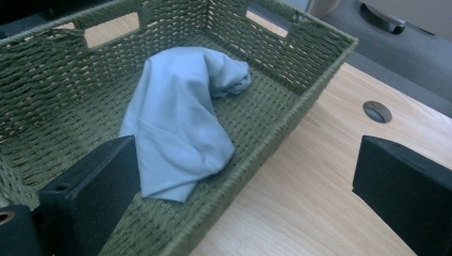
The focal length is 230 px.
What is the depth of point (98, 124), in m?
0.312
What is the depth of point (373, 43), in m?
1.628
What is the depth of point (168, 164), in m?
0.261
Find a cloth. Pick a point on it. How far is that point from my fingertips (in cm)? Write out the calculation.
Where the fingertips would meet: pixel (243, 141), depth: about 11.2 cm
Cloth: pixel (192, 75), depth: about 26.1 cm
Ahead = object depth - fingertip depth = 26.1 - 11.2 = 14.9 cm
Right of the fingertips: about -4.6 cm
Down from the fingertips: about -6.6 cm
Total distance = sqrt(ahead^2 + right^2 + down^2) = sqrt(14.9^2 + (-4.6)^2 + (-6.6)^2) = 16.9 cm
